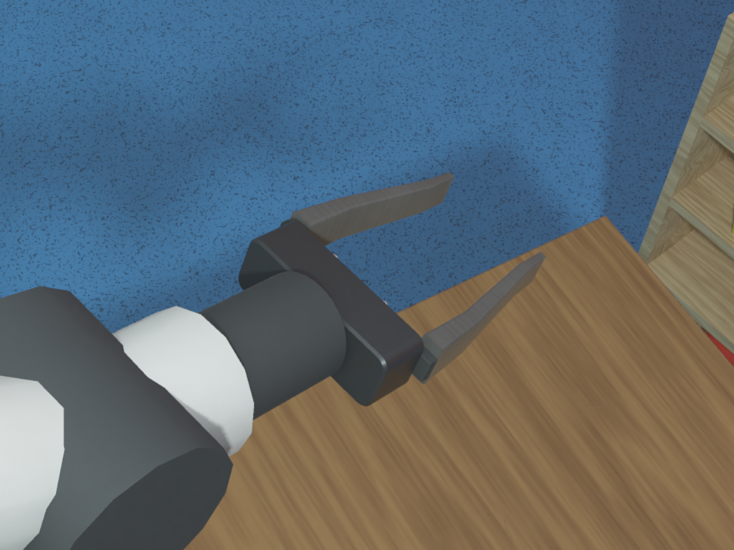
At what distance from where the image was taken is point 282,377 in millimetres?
614

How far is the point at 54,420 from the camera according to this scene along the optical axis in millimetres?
522

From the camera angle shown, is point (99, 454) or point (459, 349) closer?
point (99, 454)

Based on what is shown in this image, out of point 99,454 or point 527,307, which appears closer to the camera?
point 99,454

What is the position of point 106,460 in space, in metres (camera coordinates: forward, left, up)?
(0.517, 0.094, -0.067)

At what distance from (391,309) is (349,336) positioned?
0.027 meters

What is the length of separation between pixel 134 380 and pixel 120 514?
0.054 metres

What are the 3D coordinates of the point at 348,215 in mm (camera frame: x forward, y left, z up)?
(713, 9, 30)

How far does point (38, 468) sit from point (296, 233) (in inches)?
8.14

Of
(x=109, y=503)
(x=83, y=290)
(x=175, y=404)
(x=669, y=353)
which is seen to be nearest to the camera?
(x=109, y=503)

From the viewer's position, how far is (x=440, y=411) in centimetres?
106.6

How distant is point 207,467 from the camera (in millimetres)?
551

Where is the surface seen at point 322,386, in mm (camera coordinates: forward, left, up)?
(1072, 34, -83)

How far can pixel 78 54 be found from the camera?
7.416ft

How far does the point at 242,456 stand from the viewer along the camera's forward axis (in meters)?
1.033

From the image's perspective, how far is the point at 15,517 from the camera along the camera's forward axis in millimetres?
502

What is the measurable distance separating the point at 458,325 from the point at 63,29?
5.744ft

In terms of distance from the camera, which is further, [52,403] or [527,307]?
[527,307]

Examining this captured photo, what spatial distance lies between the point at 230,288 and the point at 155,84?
1.326 ft

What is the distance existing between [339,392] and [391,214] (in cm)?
35.3

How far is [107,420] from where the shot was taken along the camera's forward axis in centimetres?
52.6

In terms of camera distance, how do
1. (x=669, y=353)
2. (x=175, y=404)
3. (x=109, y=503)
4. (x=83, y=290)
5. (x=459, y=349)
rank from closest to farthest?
(x=109, y=503)
(x=175, y=404)
(x=459, y=349)
(x=669, y=353)
(x=83, y=290)

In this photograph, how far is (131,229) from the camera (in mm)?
2070
